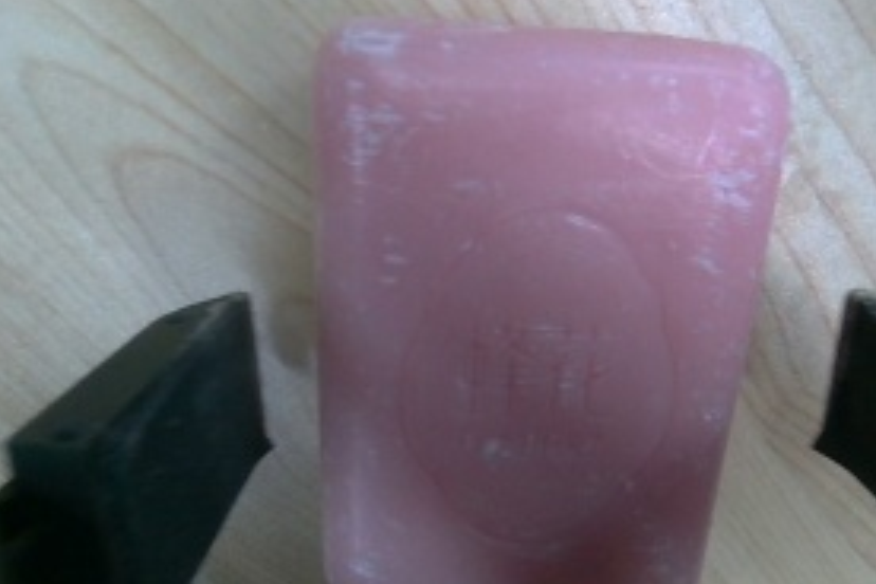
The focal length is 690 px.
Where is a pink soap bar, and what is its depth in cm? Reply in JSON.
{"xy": [547, 188], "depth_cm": 6.0}
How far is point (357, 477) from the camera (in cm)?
7.0
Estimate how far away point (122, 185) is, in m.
0.096
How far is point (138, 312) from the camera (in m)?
0.102
